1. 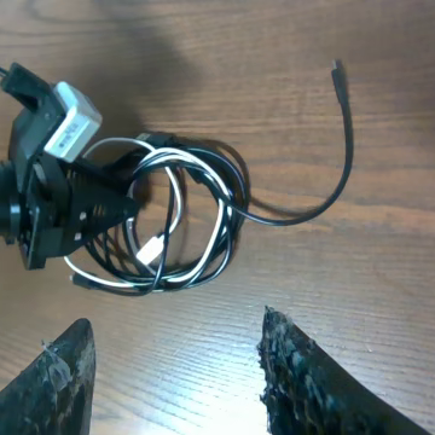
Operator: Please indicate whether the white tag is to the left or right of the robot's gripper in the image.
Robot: left
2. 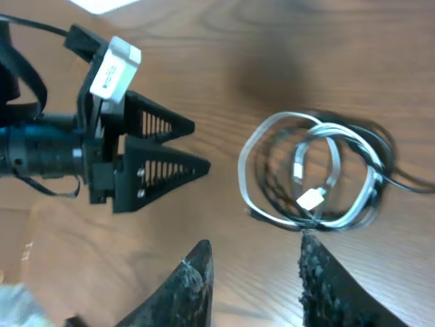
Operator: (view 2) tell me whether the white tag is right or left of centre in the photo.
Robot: right
